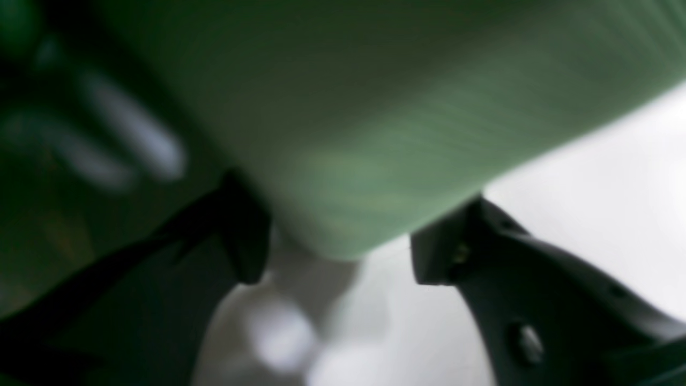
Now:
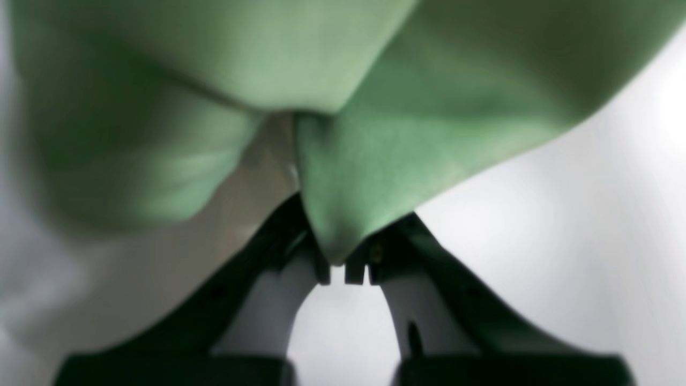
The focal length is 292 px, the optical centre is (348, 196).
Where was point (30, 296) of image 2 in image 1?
out of view
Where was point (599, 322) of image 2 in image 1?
out of view
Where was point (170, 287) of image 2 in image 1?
out of view
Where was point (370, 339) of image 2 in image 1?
out of view
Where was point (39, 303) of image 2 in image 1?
out of view
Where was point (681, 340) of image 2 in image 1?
out of view
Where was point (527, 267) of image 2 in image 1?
out of view
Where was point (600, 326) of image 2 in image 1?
out of view
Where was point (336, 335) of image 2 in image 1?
out of view
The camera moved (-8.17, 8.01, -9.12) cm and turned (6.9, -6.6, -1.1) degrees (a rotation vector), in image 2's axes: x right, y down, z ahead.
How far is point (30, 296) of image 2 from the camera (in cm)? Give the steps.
Same point in image 1: out of view, so can't triangulate
Estimated depth ≈ 12.2 cm
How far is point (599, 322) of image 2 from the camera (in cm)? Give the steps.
Same point in image 1: out of view, so can't triangulate
Estimated depth ≈ 17.9 cm
